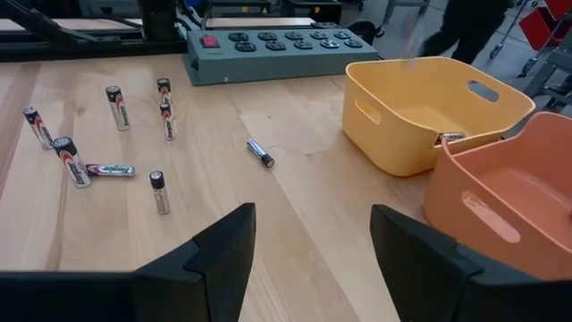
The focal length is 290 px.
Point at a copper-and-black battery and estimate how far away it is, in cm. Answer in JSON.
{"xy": [34, 120], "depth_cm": 26.5}
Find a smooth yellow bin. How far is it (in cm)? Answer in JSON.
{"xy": [412, 102], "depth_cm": 43.2}
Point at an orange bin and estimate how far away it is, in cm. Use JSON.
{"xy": [481, 191], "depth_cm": 20.9}
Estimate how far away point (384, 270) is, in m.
0.094
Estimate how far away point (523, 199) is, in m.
0.318
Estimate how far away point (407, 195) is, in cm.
30.3
